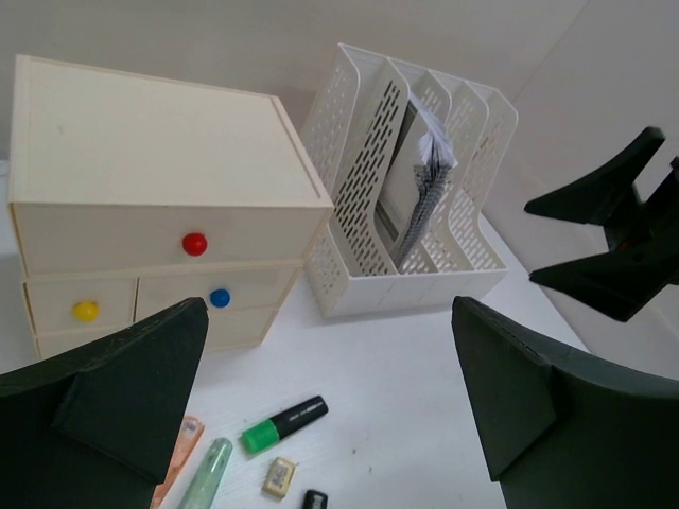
Operator: If horizontal pixel positions are counted from the image's left edge, is the yellow knob's value smaller or larger than the gripper's?
1: smaller
2: larger
Robot: 1: smaller
Operator: If the two vertical halves of the frame changed places, would the yellow knob be found to the left of the centre line?
1: no
2: yes
Robot: 1: no
